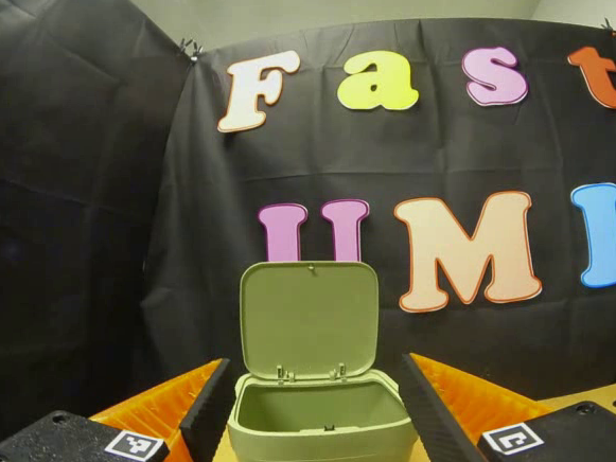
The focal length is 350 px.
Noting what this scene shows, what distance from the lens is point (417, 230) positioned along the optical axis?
0.74 m

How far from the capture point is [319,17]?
2.08 metres

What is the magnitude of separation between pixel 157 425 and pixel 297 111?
92.7cm

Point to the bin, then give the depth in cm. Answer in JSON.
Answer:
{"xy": [322, 456], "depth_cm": 24.5}

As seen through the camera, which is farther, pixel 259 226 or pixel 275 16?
pixel 275 16

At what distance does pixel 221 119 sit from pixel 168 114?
18.4 centimetres

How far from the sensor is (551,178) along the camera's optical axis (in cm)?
65.7

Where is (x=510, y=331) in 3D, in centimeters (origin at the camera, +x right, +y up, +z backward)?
(46.3, -27.3, -65.3)

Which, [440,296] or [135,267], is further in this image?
[135,267]

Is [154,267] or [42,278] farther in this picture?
[154,267]

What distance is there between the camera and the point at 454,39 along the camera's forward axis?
80.9 centimetres

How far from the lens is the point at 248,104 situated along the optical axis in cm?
94.5

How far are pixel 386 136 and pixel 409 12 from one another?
6.609 ft

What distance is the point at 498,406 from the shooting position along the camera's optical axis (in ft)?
0.29

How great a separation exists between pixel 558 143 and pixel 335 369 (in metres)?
0.78

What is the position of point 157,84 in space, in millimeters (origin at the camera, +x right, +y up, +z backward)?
(-471, 505, -883)

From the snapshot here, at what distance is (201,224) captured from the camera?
3.069 feet

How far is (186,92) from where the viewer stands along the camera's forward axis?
101.3 centimetres
